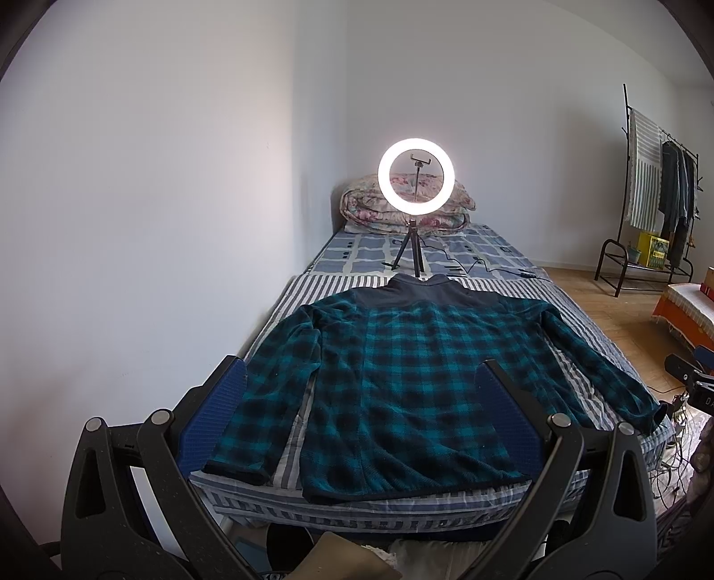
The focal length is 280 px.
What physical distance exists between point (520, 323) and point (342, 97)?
1950mm

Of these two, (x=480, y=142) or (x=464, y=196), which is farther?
(x=480, y=142)

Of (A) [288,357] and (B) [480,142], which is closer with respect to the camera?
(A) [288,357]

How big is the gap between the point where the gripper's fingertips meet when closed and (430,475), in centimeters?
31.3

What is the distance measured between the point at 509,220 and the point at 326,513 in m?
2.379

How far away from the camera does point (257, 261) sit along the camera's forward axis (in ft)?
2.283

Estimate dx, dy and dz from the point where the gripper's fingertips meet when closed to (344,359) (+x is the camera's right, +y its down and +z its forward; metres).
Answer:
(-0.024, 0.121, 0.421)

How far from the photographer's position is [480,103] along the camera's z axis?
5.644ft

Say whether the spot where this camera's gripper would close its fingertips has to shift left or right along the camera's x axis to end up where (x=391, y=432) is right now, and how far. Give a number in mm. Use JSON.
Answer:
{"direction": "right", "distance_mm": 55}

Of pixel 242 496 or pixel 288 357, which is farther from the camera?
pixel 288 357

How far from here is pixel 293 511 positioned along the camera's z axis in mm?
287

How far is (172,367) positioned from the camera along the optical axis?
0.367m

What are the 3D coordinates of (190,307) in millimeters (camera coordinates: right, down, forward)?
(-295, 42, 428)

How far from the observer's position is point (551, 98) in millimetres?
1528

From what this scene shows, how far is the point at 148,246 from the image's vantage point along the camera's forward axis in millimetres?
318

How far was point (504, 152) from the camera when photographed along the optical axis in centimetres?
184.3

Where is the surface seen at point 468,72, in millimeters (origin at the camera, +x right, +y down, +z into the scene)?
(920, -1723, 1627)

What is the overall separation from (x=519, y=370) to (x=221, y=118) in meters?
0.823

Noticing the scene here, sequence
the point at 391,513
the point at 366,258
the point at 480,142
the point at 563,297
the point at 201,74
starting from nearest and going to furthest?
the point at 391,513 → the point at 201,74 → the point at 563,297 → the point at 366,258 → the point at 480,142

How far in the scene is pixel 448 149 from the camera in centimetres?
192.3

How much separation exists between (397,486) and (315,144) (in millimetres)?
1309

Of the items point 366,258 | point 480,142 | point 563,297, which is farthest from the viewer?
point 480,142

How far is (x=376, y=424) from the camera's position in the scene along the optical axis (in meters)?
0.404

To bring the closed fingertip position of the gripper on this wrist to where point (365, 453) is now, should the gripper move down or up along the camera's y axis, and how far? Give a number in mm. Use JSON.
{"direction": "down", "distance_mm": 214}

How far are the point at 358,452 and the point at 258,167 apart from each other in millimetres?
694

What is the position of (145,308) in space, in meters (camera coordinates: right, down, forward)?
(-0.308, 0.036, 0.315)

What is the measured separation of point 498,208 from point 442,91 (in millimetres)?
1074
